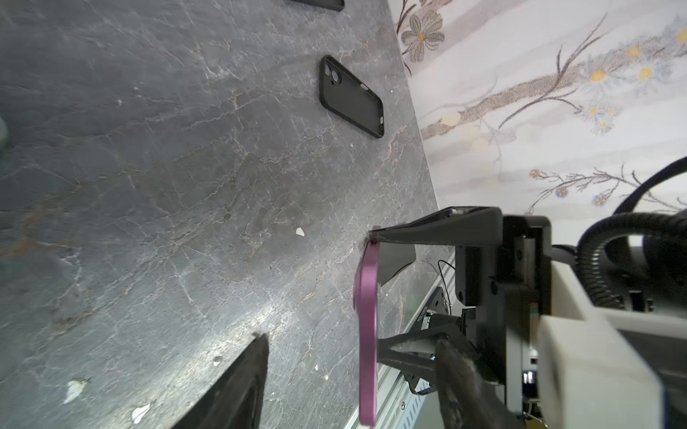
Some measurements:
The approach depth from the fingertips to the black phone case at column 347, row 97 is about 34.7 cm.
